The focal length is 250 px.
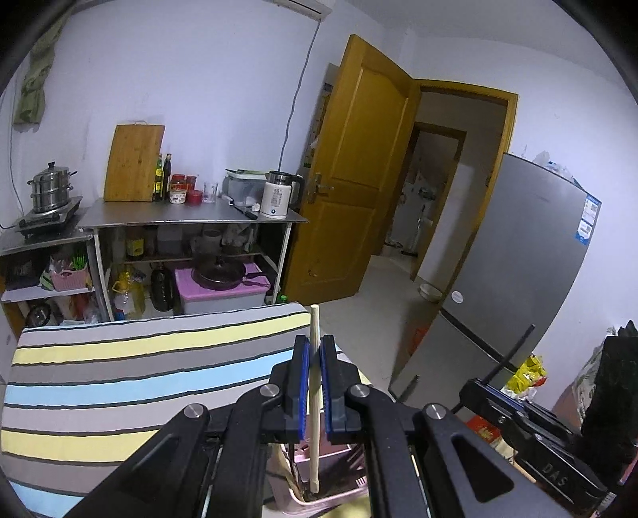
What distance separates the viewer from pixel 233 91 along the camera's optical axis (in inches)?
42.74

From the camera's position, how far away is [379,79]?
116.6 cm

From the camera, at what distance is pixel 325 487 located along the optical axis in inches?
8.14

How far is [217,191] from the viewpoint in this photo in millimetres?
1361

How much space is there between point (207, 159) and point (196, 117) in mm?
281

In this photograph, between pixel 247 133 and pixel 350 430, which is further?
pixel 247 133

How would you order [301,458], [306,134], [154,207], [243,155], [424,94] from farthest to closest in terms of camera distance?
[424,94] → [306,134] → [243,155] → [154,207] → [301,458]

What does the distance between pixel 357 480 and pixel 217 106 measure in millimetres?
1647

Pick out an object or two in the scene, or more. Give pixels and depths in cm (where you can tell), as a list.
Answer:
- striped table [120, 383]: 29.0 cm
- metal shelf [191, 219]: 98.1 cm
- open wooden door [355, 167]: 147.1 cm
- pale wooden chopstick [314, 399]
- grey fridge [518, 259]: 70.8 cm
- pink utensil basket [319, 500]

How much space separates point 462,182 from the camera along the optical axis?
2.262m

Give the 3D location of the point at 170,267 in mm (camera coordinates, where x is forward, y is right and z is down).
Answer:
(1316, -897, -66)

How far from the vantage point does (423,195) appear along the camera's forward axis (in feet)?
11.688

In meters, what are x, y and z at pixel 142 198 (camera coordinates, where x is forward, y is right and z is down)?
(1.049, -0.952, -0.440)

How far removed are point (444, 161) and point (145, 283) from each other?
3632 mm

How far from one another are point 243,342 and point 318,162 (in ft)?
3.794

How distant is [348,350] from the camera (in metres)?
1.568

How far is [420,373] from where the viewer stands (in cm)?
113.3

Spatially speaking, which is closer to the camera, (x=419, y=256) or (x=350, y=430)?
(x=350, y=430)
